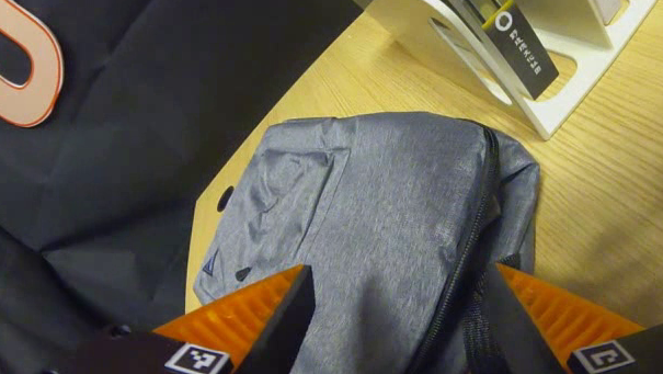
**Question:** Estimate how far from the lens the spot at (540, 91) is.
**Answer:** 21.7 cm

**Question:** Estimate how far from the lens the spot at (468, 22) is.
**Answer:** 17.7 cm

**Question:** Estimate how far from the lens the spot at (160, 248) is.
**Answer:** 81.7 cm

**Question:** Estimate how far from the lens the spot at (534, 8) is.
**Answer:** 20.6 cm

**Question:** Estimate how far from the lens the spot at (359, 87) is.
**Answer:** 44.3 cm

